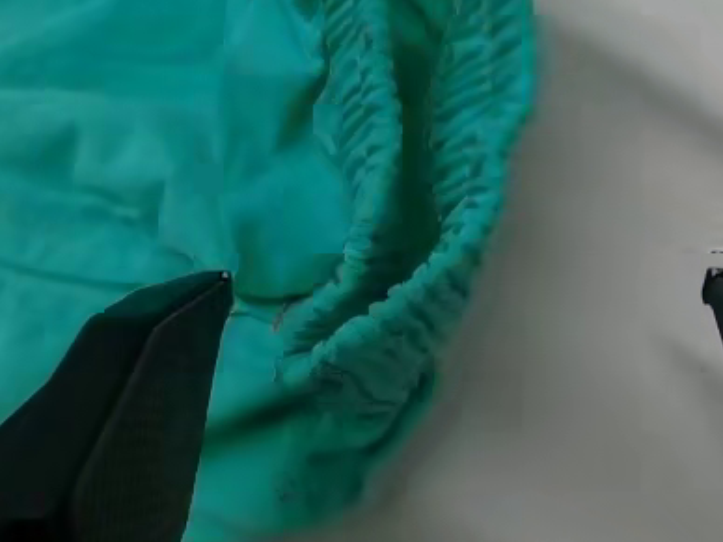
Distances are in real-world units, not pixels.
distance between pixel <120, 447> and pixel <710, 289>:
0.076 meters
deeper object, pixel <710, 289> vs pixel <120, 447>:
pixel <710, 289>
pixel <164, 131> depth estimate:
0.150 meters
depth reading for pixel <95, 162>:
0.151 meters
